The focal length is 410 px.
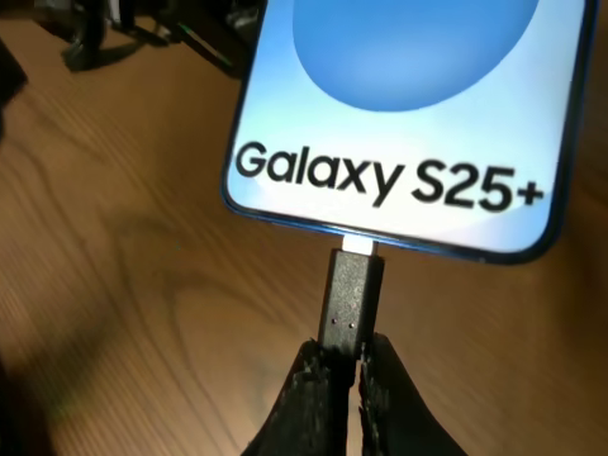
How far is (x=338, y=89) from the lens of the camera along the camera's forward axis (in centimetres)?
7.9

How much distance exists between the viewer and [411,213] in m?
0.07

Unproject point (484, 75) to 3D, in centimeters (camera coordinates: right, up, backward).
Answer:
(3.2, 2.7, -7.0)

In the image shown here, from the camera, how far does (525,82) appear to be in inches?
2.68

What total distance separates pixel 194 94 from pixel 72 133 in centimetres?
14.9

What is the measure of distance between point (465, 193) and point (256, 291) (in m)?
0.26

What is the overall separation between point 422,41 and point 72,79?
52.9 centimetres

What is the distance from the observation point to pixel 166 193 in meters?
0.38

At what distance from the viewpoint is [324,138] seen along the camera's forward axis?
3.14 inches

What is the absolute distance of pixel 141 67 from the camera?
0.46 m

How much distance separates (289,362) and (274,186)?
22.5 cm

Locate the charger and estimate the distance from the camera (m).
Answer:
(351, 294), 0.086 m

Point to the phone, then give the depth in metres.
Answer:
(402, 103), 0.075 metres

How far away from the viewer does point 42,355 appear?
0.36 m

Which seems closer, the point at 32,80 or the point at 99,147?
the point at 99,147

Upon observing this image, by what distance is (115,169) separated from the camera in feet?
1.36

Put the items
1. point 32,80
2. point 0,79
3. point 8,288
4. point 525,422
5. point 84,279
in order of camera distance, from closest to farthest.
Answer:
point 0,79, point 525,422, point 84,279, point 8,288, point 32,80

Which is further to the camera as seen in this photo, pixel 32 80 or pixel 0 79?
pixel 32 80

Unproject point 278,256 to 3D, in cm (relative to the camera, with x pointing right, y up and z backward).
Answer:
(-1.9, -2.2, -31.6)
